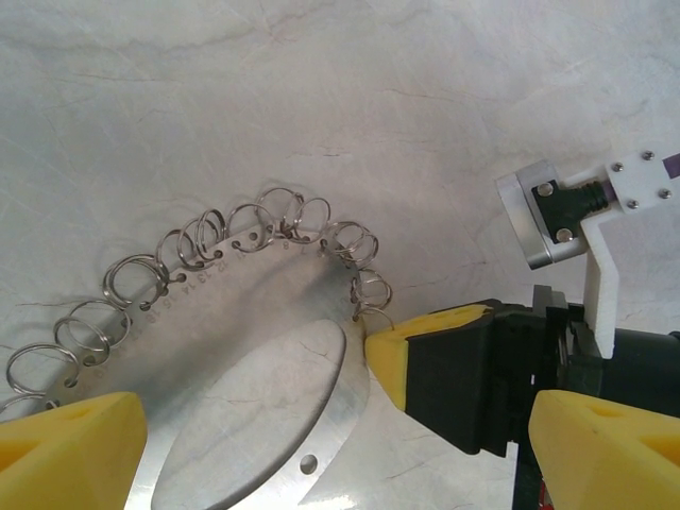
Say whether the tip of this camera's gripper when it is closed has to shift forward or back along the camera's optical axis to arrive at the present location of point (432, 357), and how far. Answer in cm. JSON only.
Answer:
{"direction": "forward", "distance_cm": 8.9}

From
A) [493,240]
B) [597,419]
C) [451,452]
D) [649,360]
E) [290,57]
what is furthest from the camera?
[493,240]

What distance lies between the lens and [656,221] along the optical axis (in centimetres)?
39.3

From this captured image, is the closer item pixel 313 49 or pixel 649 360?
pixel 649 360

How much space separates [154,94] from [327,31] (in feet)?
0.355

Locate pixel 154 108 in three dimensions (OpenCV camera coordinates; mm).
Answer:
(-82, -67, 189)

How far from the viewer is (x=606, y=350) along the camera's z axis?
0.153m

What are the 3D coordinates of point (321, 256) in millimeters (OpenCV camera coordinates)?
(-7, 0, 221)

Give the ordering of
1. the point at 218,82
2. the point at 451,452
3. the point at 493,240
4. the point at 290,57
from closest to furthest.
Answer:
the point at 218,82 < the point at 290,57 < the point at 451,452 < the point at 493,240

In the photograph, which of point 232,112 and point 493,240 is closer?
point 232,112

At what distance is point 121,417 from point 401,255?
184 millimetres

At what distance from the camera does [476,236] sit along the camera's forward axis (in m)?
0.277

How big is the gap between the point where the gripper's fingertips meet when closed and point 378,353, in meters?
0.117

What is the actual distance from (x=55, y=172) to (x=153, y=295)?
6.3 centimetres

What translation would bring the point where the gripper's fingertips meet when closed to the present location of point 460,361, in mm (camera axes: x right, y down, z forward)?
(53, 9, 83)

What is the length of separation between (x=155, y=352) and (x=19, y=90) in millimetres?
119

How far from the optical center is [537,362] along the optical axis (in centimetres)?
16.7

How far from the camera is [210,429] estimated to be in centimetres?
18.5

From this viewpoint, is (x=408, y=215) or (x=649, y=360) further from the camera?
(x=408, y=215)

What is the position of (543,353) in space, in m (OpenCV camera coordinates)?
(0.084, 0.039, 0.167)

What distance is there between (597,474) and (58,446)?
9.1 centimetres

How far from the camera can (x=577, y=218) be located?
152 mm

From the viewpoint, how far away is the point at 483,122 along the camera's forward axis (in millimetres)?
293

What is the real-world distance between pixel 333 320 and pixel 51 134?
0.151 metres

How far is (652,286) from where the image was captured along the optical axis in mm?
377

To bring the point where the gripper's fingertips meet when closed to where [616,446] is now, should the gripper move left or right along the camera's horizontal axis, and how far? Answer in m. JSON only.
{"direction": "right", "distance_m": 0.045}

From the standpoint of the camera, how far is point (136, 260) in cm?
17.9
